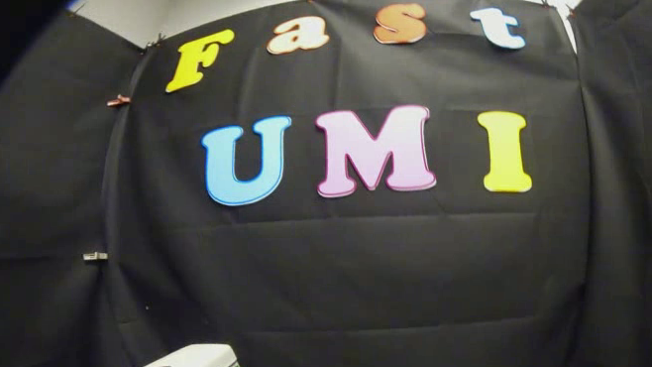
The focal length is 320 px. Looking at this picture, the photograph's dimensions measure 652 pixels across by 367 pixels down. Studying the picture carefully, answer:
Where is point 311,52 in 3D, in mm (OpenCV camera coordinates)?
(-96, -583, 1171)

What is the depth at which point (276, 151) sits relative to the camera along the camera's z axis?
105.6 centimetres

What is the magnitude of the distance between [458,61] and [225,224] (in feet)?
3.289

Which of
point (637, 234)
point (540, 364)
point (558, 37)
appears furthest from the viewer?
point (558, 37)

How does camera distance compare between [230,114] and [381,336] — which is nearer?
[381,336]

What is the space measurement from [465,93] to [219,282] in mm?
1057

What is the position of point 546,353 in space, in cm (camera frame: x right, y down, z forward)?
(72.7, 64.8, 76.4)

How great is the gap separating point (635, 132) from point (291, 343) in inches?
50.81

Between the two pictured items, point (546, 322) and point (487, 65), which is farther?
point (487, 65)

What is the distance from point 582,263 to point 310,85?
3.819 ft

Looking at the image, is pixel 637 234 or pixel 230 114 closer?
pixel 637 234

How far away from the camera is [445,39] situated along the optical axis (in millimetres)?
1087

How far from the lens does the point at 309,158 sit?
1.031m

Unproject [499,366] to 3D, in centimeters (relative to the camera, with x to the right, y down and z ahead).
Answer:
(53.2, 66.6, 76.8)

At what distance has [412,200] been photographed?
3.070 ft

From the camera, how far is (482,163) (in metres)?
0.923

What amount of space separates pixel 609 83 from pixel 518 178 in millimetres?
516

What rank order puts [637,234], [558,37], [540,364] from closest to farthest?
1. [637,234]
2. [540,364]
3. [558,37]

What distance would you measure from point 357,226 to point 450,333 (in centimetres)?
47.0

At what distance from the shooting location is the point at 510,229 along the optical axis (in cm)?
85.1

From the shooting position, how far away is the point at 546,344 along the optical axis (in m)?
0.766

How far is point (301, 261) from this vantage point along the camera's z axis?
941 mm

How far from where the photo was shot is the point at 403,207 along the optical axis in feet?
3.065
